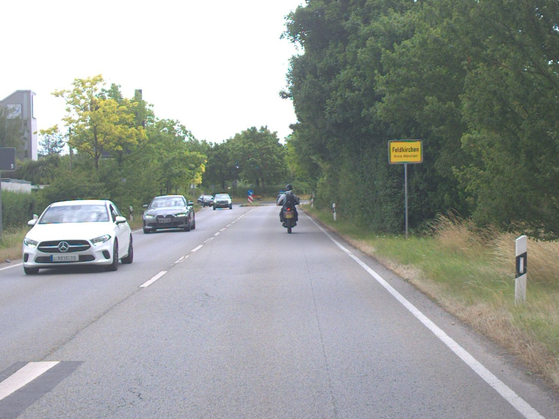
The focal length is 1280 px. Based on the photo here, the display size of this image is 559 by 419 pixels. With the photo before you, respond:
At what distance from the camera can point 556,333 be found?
12002 millimetres

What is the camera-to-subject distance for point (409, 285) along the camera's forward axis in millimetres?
20172

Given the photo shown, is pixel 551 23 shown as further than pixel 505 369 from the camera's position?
Yes

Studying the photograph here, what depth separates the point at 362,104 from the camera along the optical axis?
4063cm

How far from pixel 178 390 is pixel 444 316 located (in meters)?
6.11

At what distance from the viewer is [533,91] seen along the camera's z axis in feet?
60.9

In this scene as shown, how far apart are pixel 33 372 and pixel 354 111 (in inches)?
1197

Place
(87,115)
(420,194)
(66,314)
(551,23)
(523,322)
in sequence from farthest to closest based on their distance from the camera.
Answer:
(87,115) > (420,194) > (551,23) > (66,314) > (523,322)

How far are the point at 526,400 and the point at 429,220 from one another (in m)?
29.7

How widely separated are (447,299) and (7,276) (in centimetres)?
993

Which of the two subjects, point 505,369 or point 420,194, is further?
point 420,194

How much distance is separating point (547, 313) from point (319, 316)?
276 cm

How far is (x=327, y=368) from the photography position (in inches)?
427

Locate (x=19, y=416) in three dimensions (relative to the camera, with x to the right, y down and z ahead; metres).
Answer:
(-1.71, 1.36, 8.48)

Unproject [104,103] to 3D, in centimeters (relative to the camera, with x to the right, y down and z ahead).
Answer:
(-820, -492, 6017)

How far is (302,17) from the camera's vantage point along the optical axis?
44011 millimetres

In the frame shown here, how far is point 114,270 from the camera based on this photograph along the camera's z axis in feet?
81.6

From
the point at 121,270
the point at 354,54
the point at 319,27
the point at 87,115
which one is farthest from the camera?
the point at 87,115

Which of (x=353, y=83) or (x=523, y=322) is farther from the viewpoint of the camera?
(x=353, y=83)

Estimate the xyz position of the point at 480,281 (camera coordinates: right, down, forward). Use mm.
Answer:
(3032, 1083, 19315)

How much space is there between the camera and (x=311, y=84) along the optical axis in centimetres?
4411

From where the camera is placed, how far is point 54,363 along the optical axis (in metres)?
11.1

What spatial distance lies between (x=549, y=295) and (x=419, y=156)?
68.1 feet
